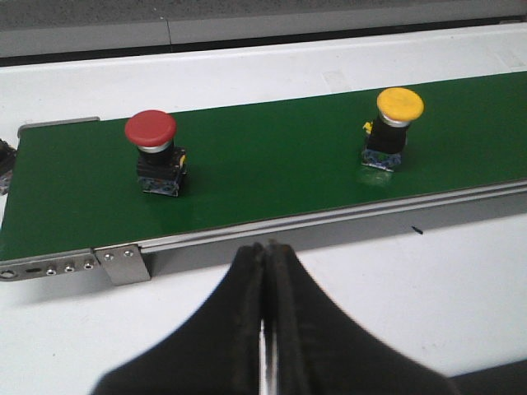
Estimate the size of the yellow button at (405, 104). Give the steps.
Actual span ~ 3.7 cm
Opposite edges: (377, 104), (423, 104)
Span in the image = 423 - 377 = 46 px
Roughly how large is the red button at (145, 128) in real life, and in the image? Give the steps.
Actual span ~ 3.8 cm
Opposite edges: (124, 128), (175, 128)
Span in the image = 175 - 124 = 51 px
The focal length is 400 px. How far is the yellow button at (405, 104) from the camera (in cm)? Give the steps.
Distance from the camera = focal length * actual span / span in the image = 400 * 3.7 / 46 = 32.2 cm
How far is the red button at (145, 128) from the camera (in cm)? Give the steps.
Distance from the camera = focal length * actual span / span in the image = 400 * 3.8 / 51 = 29.8 cm
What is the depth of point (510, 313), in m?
0.378
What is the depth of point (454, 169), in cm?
38.9
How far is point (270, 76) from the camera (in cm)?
57.6
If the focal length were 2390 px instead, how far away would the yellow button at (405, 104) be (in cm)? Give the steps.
Distance from the camera = focal length * actual span / span in the image = 2390 * 3.7 / 46 = 192.2 cm
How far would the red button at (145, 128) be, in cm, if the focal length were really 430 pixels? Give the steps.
Distance from the camera = focal length * actual span / span in the image = 430 * 3.8 / 51 = 32.0 cm
